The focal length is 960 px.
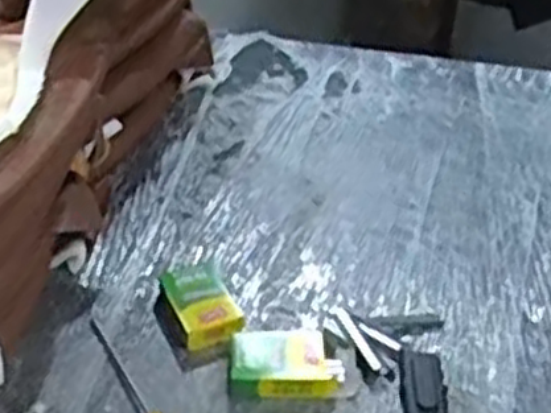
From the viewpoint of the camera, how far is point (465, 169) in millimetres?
1485

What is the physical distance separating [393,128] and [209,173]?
32.4 cm

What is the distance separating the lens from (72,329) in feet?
3.88

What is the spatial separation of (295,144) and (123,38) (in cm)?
41.7

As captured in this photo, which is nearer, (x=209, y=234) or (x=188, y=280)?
(x=188, y=280)

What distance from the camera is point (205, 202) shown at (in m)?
1.39

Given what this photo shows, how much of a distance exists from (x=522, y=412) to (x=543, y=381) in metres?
0.06

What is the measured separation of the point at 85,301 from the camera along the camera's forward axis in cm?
123.4

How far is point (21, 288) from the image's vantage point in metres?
1.11

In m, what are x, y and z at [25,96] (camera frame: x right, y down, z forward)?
(-0.266, -0.116, 1.001)

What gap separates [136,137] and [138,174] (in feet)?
0.18

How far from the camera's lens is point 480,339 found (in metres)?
1.23

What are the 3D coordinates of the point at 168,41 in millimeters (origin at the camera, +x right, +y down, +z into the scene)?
(-166, -256, 1462)

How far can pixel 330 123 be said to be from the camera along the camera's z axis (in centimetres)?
155.3

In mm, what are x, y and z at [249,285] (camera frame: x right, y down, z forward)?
(-36, 105, 1281)

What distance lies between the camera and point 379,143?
1.53 m

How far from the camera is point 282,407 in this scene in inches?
44.15

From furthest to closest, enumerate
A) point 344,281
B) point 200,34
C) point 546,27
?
point 546,27 → point 200,34 → point 344,281

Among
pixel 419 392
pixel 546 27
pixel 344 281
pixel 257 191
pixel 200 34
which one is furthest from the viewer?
pixel 546 27

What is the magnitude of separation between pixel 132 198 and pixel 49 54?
0.37 meters

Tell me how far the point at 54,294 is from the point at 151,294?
129mm

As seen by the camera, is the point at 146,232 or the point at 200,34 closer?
the point at 146,232
